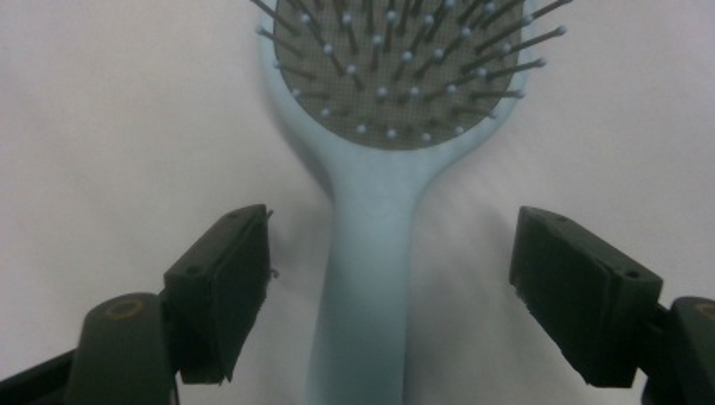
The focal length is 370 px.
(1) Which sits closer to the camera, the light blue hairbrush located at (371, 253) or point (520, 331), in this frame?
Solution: the light blue hairbrush located at (371, 253)
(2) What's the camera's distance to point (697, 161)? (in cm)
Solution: 11.6 centimeters
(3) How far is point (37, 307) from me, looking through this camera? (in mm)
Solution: 123 millimeters
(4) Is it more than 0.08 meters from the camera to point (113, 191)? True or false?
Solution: true
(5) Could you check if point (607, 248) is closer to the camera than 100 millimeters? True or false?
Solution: true
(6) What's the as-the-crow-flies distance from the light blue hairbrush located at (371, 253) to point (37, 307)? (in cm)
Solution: 11.9 centimeters
